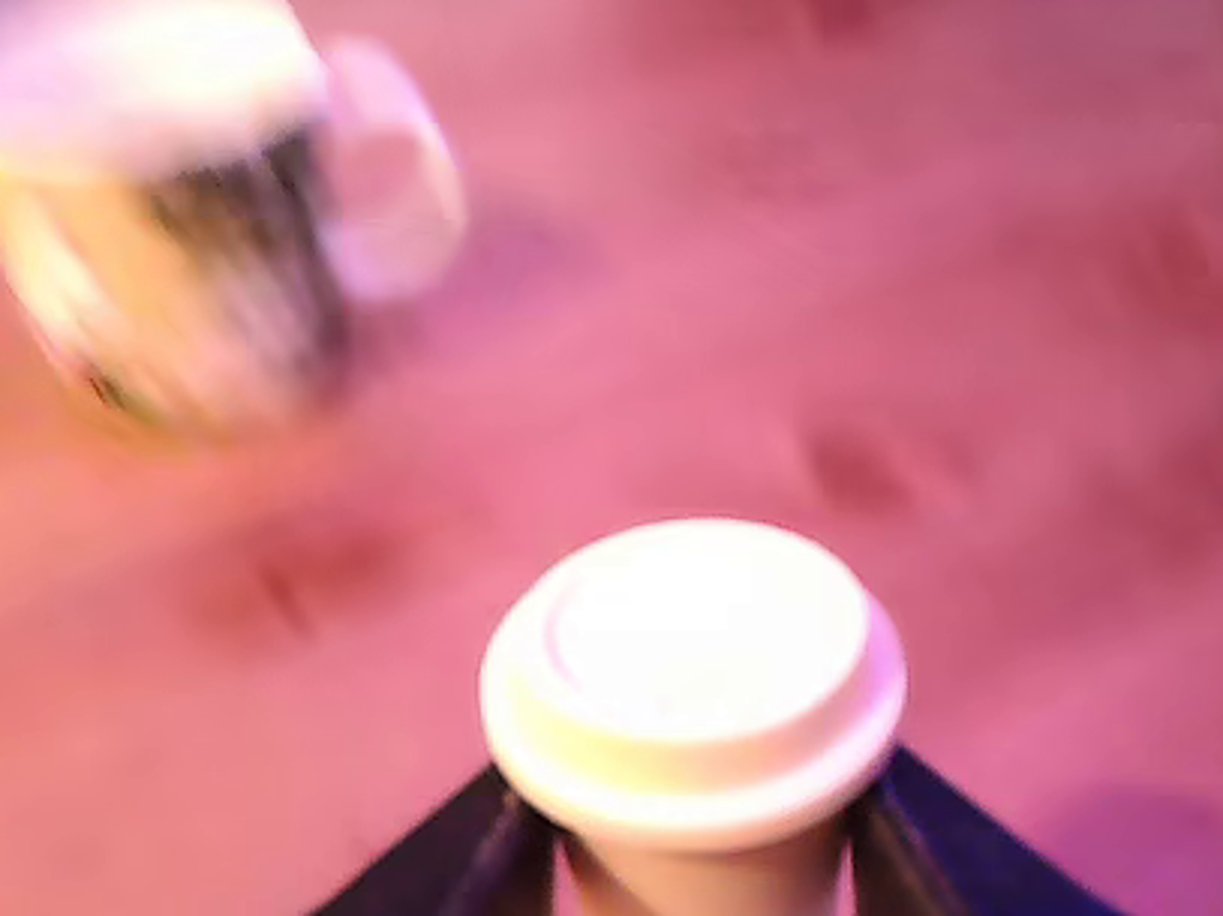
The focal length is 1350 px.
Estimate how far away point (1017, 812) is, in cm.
25.3
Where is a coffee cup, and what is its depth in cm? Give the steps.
Position in the image: (695, 686)
Edge pixels: (570, 838), (902, 663)
Apparent span = sqrt((902 - 570)^2 + (838 - 663)^2) = 375 px
True span ≈ 3.0 cm
Depth = focal length * true span / apparent span = 1350 * 3.0 / 375 = 10.8 cm
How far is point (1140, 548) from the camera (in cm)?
30.8
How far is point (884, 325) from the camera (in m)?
0.379
